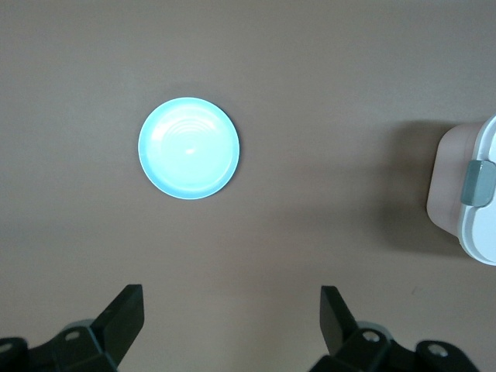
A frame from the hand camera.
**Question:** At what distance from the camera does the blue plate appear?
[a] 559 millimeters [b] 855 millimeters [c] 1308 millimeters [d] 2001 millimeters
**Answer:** [a] 559 millimeters

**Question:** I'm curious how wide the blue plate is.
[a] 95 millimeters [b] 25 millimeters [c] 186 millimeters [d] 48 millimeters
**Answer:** [c] 186 millimeters

